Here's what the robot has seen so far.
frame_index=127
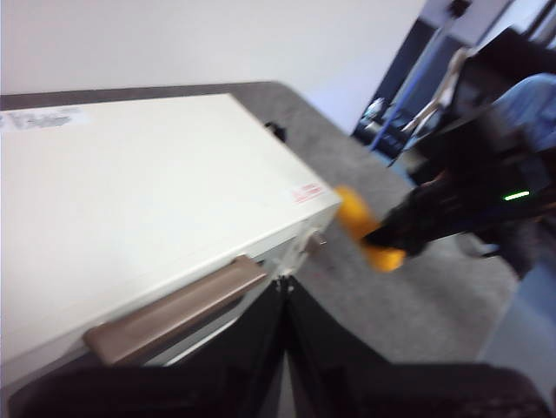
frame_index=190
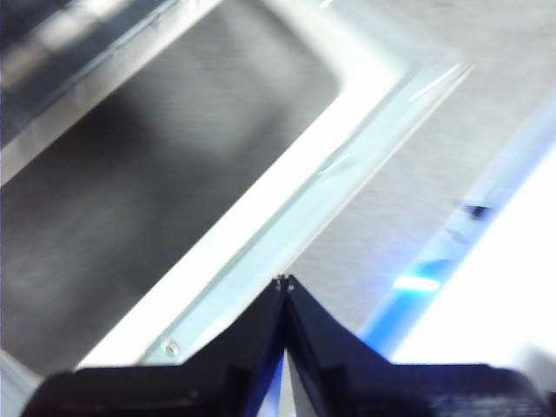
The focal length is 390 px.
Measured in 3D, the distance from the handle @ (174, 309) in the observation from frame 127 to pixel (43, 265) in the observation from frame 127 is 8.3 centimeters.
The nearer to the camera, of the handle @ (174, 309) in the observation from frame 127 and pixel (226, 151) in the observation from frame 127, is the handle @ (174, 309) in the observation from frame 127.
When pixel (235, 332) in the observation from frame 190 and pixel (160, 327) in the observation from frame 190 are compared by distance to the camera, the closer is pixel (235, 332) in the observation from frame 190.
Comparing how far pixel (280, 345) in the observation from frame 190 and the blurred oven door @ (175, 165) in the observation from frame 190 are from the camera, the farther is the blurred oven door @ (175, 165) in the observation from frame 190.
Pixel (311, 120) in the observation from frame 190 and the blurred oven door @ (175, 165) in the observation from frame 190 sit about 10.1 centimeters from each other.
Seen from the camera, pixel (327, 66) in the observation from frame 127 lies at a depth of 121.5 centimeters.
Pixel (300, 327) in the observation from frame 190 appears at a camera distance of 9.3 centimeters.
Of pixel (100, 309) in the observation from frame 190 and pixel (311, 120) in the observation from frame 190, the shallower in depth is pixel (100, 309) in the observation from frame 190.
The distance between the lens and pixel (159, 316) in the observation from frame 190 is 25.0 centimeters.
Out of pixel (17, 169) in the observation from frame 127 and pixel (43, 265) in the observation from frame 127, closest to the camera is pixel (43, 265) in the observation from frame 127.
